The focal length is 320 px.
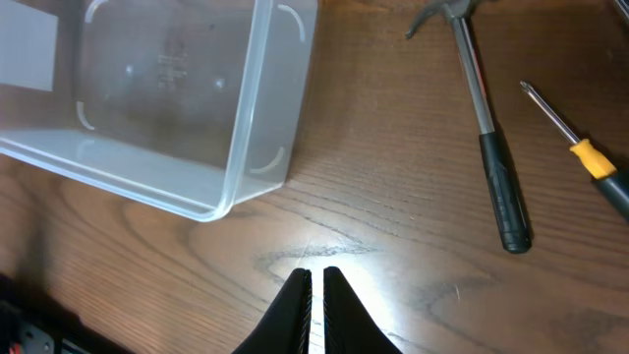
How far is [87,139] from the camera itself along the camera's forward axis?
13.97 inches

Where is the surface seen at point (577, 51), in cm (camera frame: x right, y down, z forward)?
(16.6, -7.7, 19.7)

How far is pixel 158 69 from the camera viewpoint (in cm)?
32.1

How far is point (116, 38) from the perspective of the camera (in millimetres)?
341

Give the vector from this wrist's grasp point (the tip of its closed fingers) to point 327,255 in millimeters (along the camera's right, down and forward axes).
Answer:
(14, 32, 173)

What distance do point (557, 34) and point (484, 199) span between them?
0.373 ft

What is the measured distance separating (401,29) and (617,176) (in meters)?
0.16

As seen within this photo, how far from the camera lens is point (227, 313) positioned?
30.9cm

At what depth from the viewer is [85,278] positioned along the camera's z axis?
38.8 cm

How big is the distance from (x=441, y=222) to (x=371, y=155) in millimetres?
72

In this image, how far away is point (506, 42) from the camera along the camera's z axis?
211 mm

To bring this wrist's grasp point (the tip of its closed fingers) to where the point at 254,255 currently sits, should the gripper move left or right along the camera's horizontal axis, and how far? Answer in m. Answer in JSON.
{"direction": "left", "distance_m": 0.053}

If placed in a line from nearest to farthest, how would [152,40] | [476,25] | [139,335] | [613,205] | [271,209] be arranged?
[613,205], [476,25], [271,209], [152,40], [139,335]

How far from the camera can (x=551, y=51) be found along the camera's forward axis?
0.20 meters

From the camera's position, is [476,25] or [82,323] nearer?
[476,25]

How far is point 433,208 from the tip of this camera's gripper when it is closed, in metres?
0.17

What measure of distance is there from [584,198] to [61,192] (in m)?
0.52

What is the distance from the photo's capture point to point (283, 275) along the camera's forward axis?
0.932 ft

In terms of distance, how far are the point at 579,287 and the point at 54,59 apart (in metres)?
0.51

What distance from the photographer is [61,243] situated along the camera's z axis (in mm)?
401

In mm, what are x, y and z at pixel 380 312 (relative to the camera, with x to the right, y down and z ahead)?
(55, 109, 254)

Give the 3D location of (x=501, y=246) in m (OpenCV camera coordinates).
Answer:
(0.132, 0.049, 0.219)

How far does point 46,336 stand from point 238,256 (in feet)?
0.96

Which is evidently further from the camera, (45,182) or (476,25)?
(45,182)

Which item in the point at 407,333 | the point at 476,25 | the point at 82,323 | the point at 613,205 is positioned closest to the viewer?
the point at 613,205

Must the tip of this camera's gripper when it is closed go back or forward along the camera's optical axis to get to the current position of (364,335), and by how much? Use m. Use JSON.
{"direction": "back", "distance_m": 0.038}

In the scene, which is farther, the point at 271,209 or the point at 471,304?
the point at 271,209
